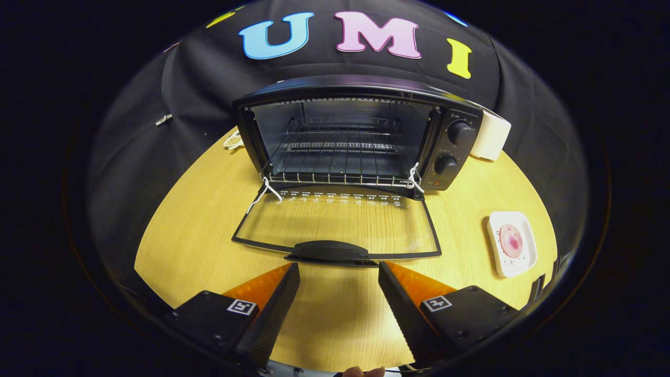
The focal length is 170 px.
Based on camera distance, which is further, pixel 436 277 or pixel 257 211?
pixel 257 211

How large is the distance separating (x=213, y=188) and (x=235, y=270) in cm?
22.4

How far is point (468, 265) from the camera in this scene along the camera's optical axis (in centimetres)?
18.4

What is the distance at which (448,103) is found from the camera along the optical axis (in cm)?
14.7

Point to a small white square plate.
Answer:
(518, 264)

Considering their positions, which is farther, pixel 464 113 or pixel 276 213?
pixel 276 213

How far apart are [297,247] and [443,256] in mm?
209

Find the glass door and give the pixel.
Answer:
[337,222]

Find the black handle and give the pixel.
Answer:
(325, 250)

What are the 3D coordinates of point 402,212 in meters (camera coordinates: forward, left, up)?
(0.255, -0.099, -0.031)

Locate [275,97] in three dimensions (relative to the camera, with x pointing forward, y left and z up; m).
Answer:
(0.155, 0.074, 0.129)

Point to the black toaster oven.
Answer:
(360,133)

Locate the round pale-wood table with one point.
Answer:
[178,230]

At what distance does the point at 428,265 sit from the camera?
0.651 ft

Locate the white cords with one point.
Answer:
[416,177]

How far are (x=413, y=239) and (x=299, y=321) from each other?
20.1 centimetres

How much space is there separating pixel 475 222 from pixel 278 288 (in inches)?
12.45

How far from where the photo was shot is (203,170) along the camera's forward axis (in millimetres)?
363

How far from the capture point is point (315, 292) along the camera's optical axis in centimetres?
17.6

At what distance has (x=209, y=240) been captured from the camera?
0.734 ft

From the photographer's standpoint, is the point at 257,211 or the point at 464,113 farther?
the point at 257,211

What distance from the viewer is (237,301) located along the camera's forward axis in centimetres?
6.5

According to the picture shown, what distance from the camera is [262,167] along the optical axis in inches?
9.47
